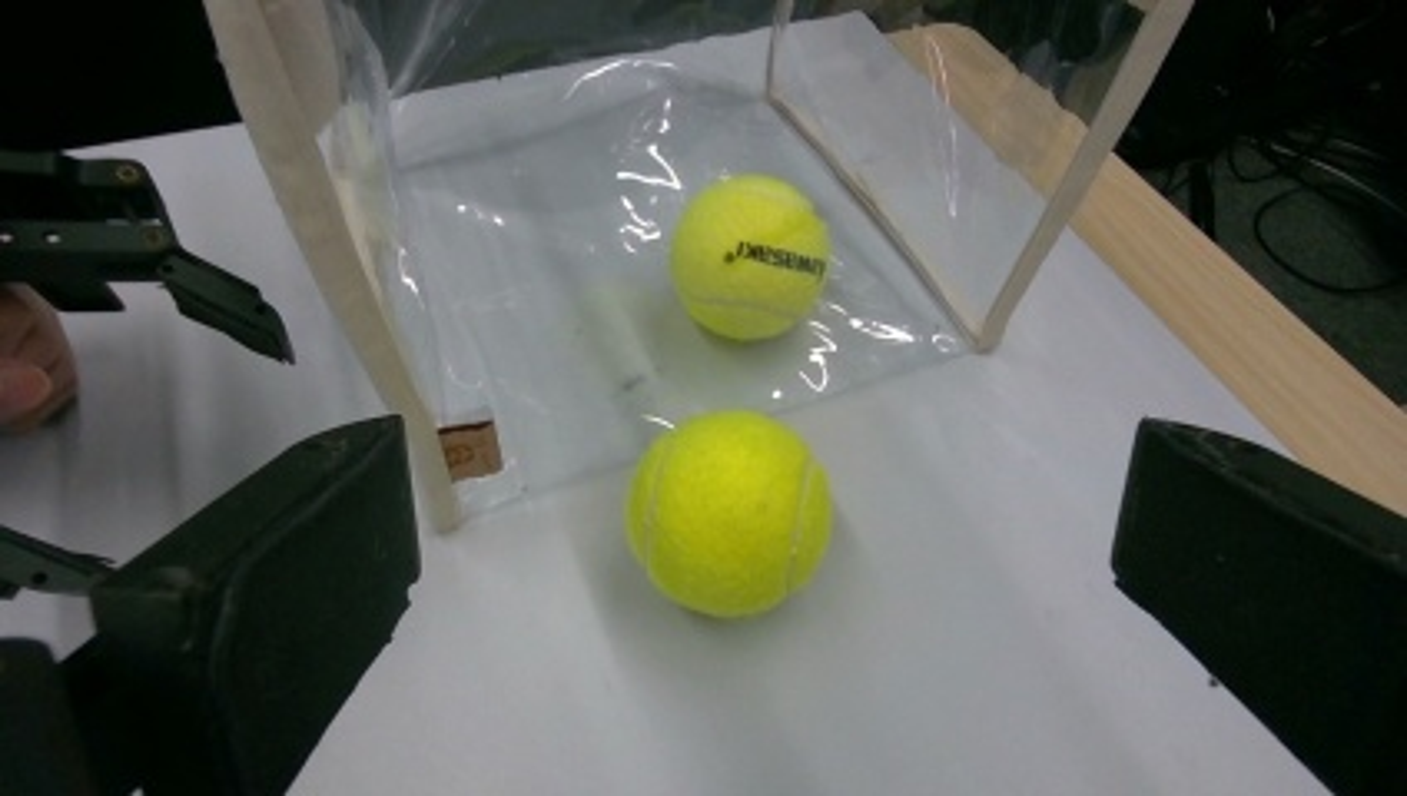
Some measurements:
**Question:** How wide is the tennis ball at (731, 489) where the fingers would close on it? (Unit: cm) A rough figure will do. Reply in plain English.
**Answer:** In reality, the tennis ball at (731, 489) is 6cm wide.

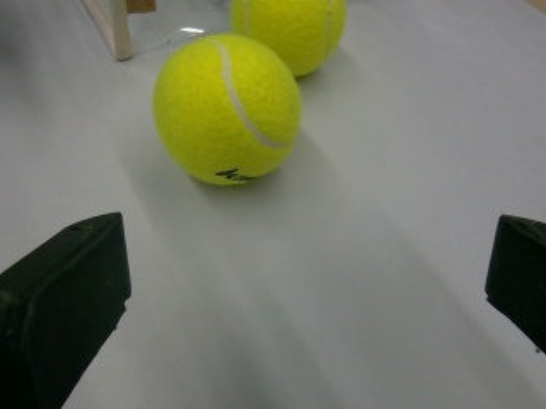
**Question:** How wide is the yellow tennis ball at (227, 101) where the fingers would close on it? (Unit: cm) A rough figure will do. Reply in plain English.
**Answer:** In reality, the yellow tennis ball at (227, 101) is 6cm wide.

